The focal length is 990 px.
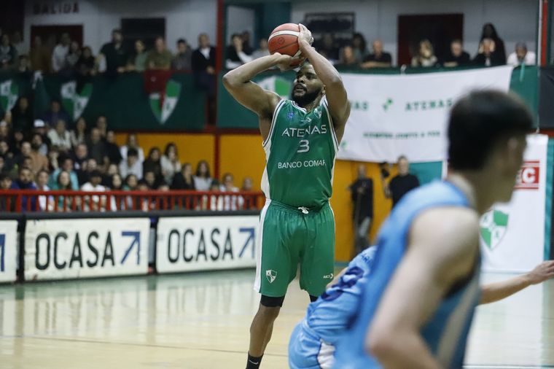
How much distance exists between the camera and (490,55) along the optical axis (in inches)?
714

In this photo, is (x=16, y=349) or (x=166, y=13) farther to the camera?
(x=166, y=13)

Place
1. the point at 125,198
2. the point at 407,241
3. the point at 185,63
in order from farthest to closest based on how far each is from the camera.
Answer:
the point at 185,63 → the point at 125,198 → the point at 407,241

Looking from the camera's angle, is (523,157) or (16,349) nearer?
(523,157)

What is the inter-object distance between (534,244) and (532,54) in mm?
3528

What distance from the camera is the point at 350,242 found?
19.2 meters

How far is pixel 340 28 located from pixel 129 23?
574cm

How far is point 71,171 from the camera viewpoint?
16547mm

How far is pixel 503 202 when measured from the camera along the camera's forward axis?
2.56m

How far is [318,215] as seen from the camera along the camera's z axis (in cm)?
682

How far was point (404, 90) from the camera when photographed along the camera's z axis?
60.2 ft

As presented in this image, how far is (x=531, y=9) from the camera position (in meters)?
20.2

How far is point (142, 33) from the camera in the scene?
80.0ft

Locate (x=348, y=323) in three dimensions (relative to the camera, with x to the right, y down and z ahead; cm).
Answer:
(21, 42, 296)

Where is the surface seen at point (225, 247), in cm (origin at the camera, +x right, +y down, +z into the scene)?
(-84, 103, 1622)

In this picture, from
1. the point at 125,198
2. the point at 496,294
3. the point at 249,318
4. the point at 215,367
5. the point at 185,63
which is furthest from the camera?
the point at 185,63

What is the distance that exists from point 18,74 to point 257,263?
16.9 meters

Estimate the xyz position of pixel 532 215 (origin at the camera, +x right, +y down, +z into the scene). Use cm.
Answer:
(454, 55, 1755)

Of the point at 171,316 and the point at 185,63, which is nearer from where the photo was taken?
the point at 171,316

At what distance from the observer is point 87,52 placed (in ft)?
71.1

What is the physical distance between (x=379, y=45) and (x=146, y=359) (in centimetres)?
1205

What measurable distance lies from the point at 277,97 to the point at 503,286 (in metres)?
3.51

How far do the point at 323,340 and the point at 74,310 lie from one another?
25.7ft
